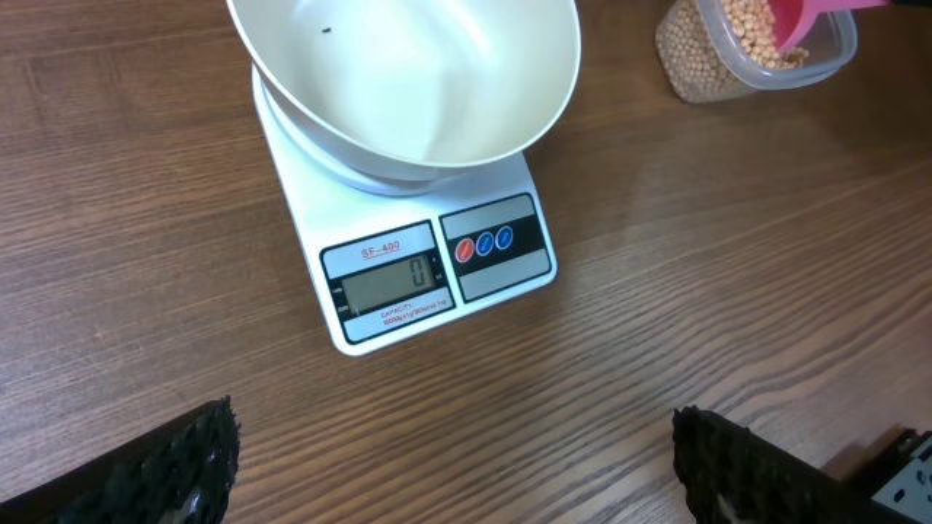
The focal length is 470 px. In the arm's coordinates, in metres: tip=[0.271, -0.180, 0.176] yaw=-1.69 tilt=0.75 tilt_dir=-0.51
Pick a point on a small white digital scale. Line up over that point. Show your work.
Small white digital scale: pixel (425, 253)
Spot straight below the gripper: (354, 390)
Error right in the picture ≈ 0.034 m
Error up in the picture ≈ 0.079 m
Picture right, in the arm's axes = (cos(yaw), sin(yaw)) = (cos(-1.69), sin(-1.69)) = (-0.119, -0.993)
Picture up, in the arm's axes = (-sin(yaw), cos(yaw)) = (0.993, -0.119)
Move = error right × picture right + error up × picture up = 0.034 × (-0.119, -0.993) + 0.079 × (0.993, -0.119) = (0.074, -0.043) m
Goal = tip + move = (0.271, -0.180) + (0.074, -0.043) = (0.345, -0.223) m
Length of the move = √(0.074² + (-0.043)²) = 0.086 m
Lined up to begin with (within 0.02 m)? 0.086 ≥ 0.02, so no
